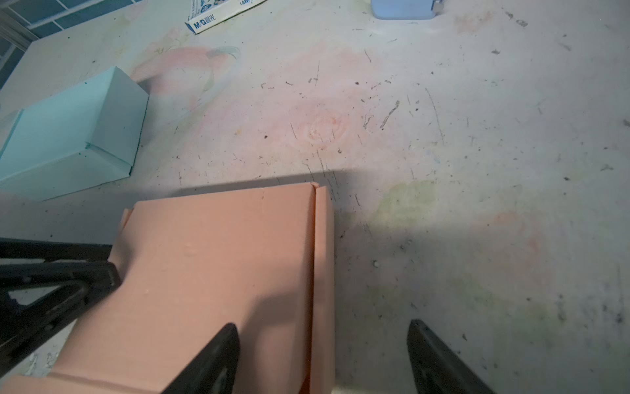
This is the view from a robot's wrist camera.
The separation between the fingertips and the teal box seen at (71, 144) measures 0.295m.
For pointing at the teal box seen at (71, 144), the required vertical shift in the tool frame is up.
